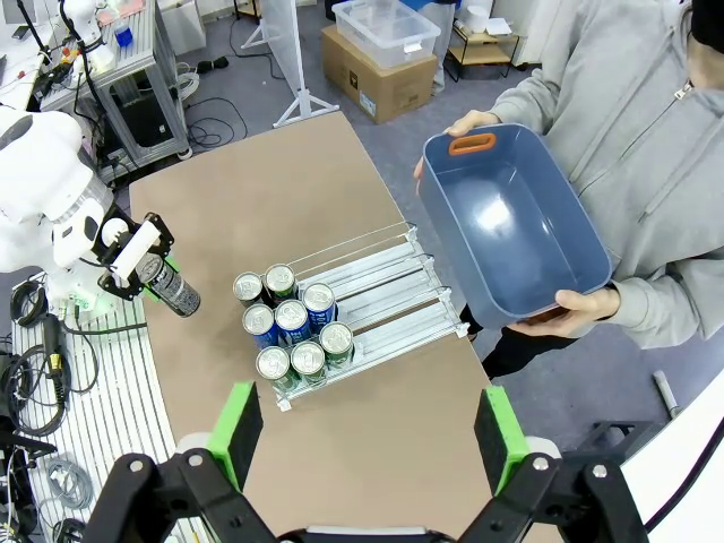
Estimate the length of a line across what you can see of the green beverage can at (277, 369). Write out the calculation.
Actual span ~ 4.5 cm
Opposite edges: (268, 379), (289, 358)
Span in the image = sqrt((289 - 268)**2 + (379 - 358)**2) = 30 px
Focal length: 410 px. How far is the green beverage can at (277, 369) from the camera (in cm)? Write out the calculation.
Distance = focal length * actual span / span in the image = 410 * 4.5 / 30 = 61.5 cm
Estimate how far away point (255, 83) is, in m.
2.325
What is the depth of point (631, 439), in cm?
111.4
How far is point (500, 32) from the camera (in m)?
1.995
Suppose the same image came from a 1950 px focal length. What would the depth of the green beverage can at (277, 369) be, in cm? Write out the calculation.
Distance = focal length * actual span / span in the image = 1950 * 4.5 / 30 = 292.5 cm
